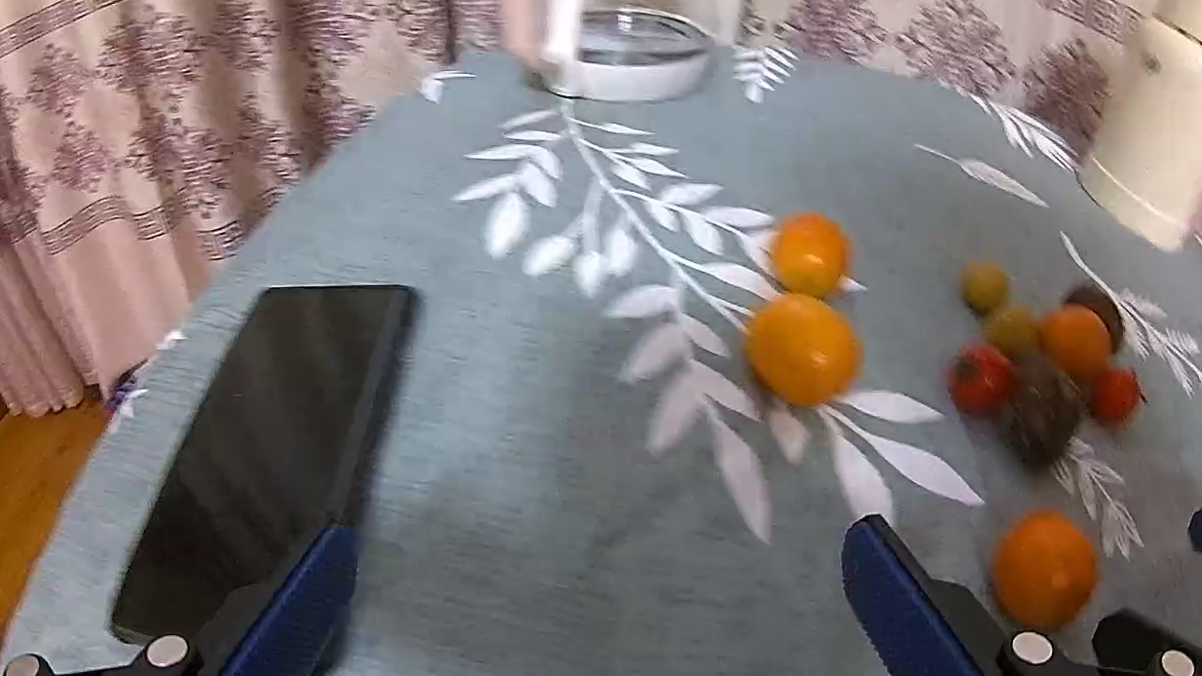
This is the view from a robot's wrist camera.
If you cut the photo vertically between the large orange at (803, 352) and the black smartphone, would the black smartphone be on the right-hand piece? No
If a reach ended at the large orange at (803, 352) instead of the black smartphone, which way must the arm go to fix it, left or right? Left
